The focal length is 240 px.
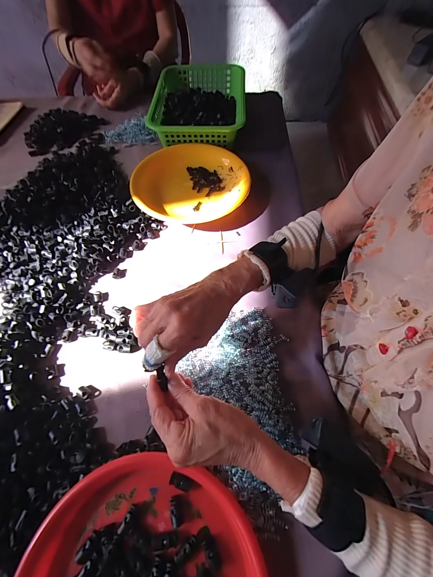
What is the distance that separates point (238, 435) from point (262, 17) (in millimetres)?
1797

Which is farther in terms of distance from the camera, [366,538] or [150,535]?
[150,535]

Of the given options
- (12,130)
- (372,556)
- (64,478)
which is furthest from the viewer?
(12,130)

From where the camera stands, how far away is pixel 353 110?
50.40 inches

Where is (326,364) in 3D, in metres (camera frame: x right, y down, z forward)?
(0.147, 0.101, 0.318)

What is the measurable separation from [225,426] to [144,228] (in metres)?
0.383

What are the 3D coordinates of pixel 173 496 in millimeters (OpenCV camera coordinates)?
(-51, 251, 287)

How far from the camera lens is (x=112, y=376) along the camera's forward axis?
357mm

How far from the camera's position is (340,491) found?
0.209 meters

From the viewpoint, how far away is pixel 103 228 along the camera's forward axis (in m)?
0.448

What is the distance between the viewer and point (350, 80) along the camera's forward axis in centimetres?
120.9

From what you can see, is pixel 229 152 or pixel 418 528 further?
pixel 229 152

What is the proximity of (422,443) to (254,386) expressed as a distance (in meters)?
0.184

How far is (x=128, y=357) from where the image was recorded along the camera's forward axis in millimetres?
366

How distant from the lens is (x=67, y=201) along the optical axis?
1.628 ft

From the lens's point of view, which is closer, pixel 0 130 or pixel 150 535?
pixel 150 535

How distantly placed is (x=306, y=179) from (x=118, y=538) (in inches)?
62.77

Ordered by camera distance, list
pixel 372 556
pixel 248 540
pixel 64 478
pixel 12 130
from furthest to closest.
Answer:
pixel 12 130, pixel 64 478, pixel 248 540, pixel 372 556

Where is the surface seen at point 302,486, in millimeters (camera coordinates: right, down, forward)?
(75, 171, 206)

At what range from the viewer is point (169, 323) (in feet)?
0.781

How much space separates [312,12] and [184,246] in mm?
1488

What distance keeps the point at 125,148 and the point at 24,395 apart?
0.592 meters

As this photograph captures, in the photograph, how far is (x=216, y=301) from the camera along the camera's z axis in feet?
0.848
